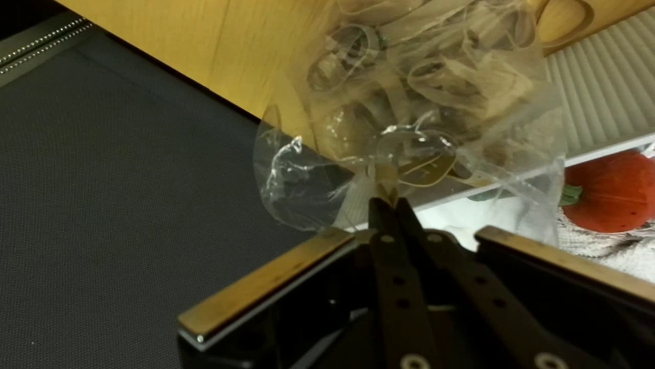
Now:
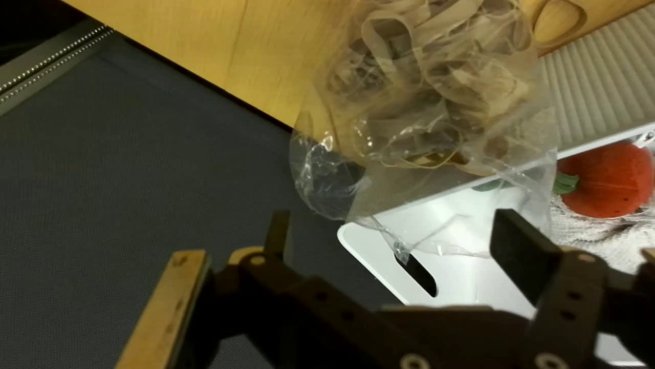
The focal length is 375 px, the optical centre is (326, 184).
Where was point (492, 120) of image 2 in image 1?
[489, 121]
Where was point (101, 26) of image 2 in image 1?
[79, 19]
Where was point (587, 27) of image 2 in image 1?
[594, 26]
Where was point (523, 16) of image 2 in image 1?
[527, 6]
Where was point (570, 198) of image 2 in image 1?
[572, 210]
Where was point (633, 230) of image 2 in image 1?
[639, 247]
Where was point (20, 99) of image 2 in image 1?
out of view
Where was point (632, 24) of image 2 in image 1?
[644, 23]
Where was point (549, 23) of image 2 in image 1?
[553, 21]
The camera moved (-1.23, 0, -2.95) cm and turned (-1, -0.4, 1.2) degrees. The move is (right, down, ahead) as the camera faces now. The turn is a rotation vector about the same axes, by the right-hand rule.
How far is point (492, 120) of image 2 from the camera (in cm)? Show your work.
In image 1: (489, 121)
Lens distortion: small
Without the rotation = (489, 121) rotated by (1, 0.4, -1.2) degrees = (491, 111)
Disparity in y = 111 - 120 = -9 px, too small to triangulate
Estimated depth ≈ 22.4 cm
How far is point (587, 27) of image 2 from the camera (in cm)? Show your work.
In image 1: (594, 26)
Lens distortion: small
Without the rotation = (594, 26) rotated by (1, 0.4, -1.2) degrees = (597, 12)
Disparity in y = 12 - 27 = -15 px
Pixels from centre = 12 - 184 = -172 px
Depth = (focal length × move down - pixels from centre × move ahead) / disparity = (375 × 0 - (-172) × (-2.95)) / (-15) = (0 - 507.4) / (-15) = -507.4 / (-15) = 33.8 cm
